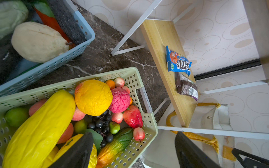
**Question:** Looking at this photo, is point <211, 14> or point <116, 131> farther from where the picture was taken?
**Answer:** point <211, 14>

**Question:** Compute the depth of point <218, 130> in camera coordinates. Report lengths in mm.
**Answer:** around 196 mm

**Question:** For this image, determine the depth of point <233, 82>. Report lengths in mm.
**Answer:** around 608 mm

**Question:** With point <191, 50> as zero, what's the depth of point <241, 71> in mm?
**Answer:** around 78 mm

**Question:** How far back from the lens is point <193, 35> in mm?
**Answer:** around 424 mm

